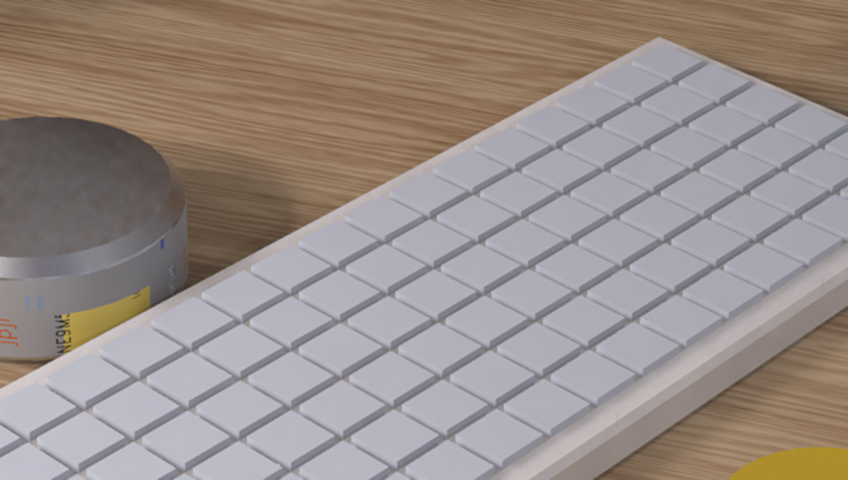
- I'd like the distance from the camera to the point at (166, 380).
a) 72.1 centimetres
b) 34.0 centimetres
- a) 72.1 centimetres
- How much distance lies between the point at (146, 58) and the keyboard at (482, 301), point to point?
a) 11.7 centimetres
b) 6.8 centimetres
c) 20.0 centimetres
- c) 20.0 centimetres
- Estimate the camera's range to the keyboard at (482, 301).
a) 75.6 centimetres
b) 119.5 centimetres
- a) 75.6 centimetres
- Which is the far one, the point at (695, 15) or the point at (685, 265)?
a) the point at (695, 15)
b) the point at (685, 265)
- a) the point at (695, 15)
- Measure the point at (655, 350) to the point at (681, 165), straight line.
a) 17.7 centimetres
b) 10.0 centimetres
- b) 10.0 centimetres
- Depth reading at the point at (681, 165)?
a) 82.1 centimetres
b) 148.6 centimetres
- a) 82.1 centimetres
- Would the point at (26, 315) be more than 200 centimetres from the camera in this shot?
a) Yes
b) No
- b) No
